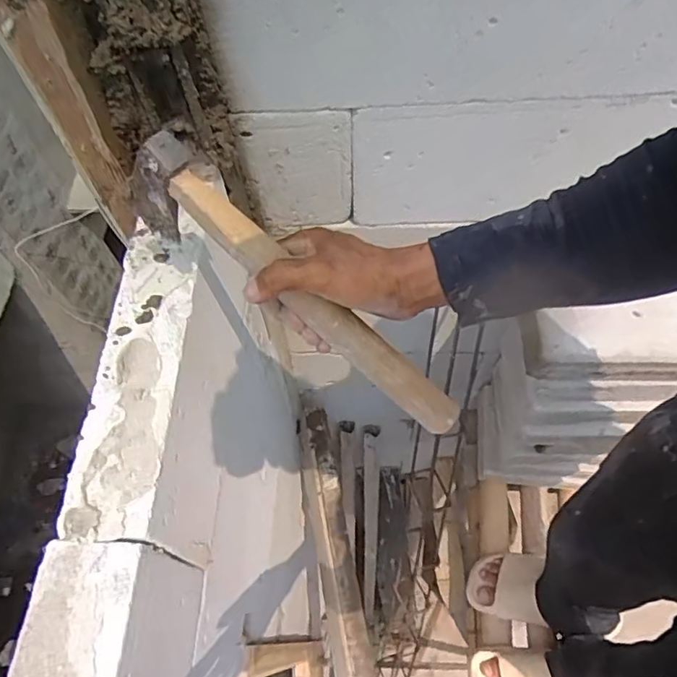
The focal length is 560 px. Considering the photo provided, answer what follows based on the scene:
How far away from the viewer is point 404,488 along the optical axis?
206.8 cm

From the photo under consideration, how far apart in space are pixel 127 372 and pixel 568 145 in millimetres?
560

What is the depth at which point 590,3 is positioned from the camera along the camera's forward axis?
1.721 ft

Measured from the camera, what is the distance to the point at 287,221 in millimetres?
804

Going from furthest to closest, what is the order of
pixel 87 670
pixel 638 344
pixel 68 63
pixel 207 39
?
pixel 638 344 > pixel 207 39 > pixel 68 63 > pixel 87 670

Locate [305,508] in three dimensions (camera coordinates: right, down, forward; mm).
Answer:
(-84, 438, 1440)

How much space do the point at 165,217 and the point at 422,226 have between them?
450 mm

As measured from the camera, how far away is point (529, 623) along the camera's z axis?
114.0 centimetres

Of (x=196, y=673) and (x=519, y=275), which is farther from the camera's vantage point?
(x=196, y=673)

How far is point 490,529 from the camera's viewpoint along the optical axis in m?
1.331

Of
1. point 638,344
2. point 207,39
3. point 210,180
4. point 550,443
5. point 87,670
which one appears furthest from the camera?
point 550,443

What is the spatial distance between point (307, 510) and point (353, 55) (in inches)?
45.03

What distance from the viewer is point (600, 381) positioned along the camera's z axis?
783mm

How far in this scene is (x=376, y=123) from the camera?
644 mm

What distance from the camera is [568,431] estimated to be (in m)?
0.924

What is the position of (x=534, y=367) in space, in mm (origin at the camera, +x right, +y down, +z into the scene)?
(265, 39, 757)

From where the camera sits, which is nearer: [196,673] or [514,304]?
[514,304]

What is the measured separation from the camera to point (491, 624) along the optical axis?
47.24 inches

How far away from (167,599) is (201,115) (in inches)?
18.92

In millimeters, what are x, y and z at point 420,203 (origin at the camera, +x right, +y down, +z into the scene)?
(111, -185, 759)

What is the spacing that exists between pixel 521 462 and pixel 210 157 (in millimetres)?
800

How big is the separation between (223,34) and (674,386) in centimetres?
73.7
